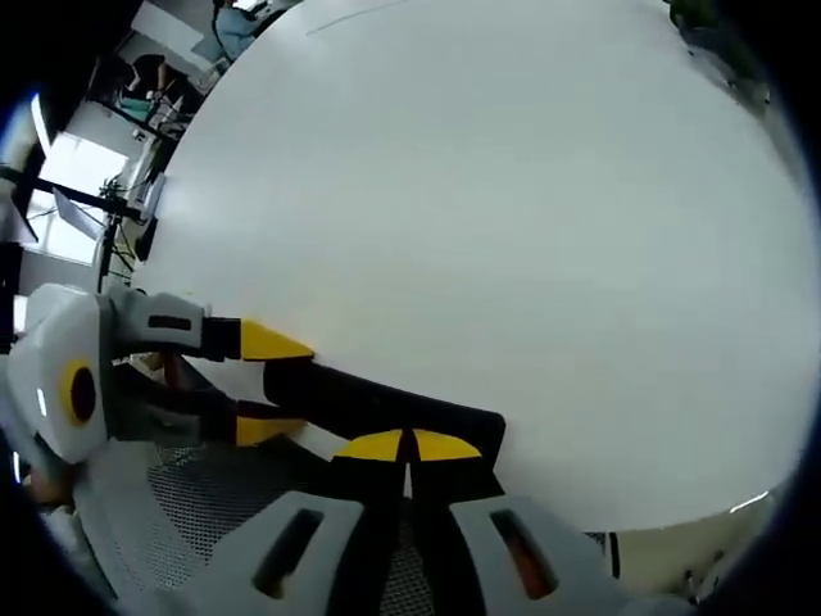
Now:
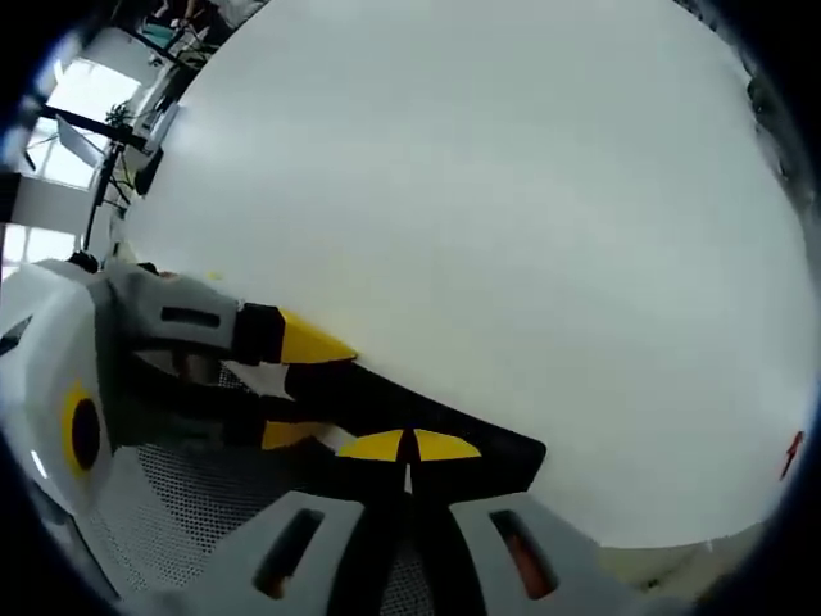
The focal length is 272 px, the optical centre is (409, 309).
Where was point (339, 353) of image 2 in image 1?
[295, 351]
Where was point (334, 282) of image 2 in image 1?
[296, 299]
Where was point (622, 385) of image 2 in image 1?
[591, 337]
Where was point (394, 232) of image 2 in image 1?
[337, 245]
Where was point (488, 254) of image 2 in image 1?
[415, 242]
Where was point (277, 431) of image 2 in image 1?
[249, 428]
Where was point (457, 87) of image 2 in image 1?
[377, 111]
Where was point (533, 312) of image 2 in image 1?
[466, 283]
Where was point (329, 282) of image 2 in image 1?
[292, 300]
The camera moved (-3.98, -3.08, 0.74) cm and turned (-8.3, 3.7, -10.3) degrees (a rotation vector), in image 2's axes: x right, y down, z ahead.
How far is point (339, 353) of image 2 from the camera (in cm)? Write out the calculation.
Match in image 1: (295, 351)
Lens distortion: too large to triangulate
Depth by eye: about 13.4 cm
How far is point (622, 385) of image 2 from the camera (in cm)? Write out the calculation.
Match in image 1: (591, 337)
Lens distortion: too large to triangulate
Depth by eye: about 11.5 cm
